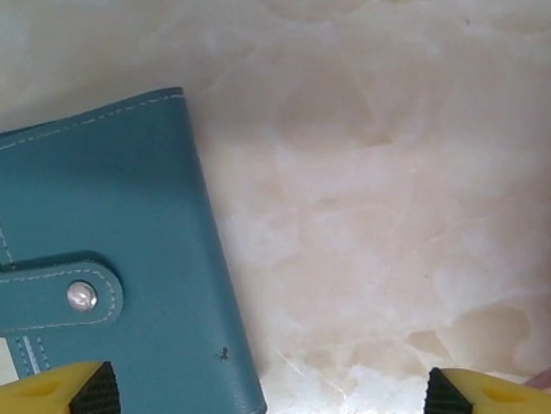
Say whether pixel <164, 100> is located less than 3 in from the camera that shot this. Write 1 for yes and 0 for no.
0
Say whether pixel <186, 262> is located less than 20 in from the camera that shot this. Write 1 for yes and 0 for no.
1
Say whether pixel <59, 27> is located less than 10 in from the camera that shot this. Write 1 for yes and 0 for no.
1
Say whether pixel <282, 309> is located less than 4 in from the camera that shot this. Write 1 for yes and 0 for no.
0
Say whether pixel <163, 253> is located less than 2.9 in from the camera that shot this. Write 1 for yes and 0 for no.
0
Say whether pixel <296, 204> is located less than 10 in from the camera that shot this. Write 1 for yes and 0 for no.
1
